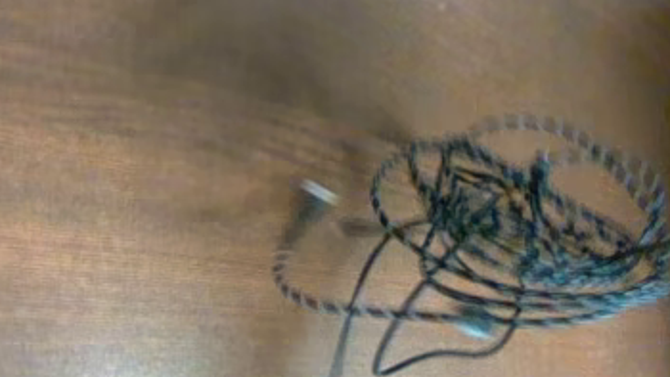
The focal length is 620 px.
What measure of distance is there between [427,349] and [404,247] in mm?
86

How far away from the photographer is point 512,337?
1.987 ft

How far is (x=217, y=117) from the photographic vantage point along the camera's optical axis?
1.222ft

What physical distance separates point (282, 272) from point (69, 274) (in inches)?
5.66

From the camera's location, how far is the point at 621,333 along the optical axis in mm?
790

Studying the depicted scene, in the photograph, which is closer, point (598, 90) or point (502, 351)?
point (502, 351)

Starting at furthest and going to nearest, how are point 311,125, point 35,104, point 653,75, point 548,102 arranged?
1. point 653,75
2. point 548,102
3. point 311,125
4. point 35,104

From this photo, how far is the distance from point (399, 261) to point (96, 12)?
0.940ft

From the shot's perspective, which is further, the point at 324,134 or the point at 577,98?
the point at 577,98

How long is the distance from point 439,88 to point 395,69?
5.8 cm

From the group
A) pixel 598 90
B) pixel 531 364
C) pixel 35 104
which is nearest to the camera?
pixel 35 104

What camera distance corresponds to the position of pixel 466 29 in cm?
58.0

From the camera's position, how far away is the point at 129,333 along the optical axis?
322 mm

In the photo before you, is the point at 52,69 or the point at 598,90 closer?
the point at 52,69

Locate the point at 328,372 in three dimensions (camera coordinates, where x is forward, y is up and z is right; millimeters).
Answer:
(427, -126, -6)

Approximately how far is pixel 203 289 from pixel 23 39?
16.7 centimetres

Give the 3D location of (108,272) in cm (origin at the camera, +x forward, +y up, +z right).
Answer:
(31.5, -4.4, -12.0)

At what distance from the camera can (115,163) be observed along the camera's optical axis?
1.058 ft

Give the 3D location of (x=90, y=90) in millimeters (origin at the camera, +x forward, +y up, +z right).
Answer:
(314, 51, -128)

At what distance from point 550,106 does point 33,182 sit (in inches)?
21.73

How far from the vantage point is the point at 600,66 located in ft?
2.590

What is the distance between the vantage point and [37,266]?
28.8 cm

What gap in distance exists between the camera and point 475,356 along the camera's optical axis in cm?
55.9
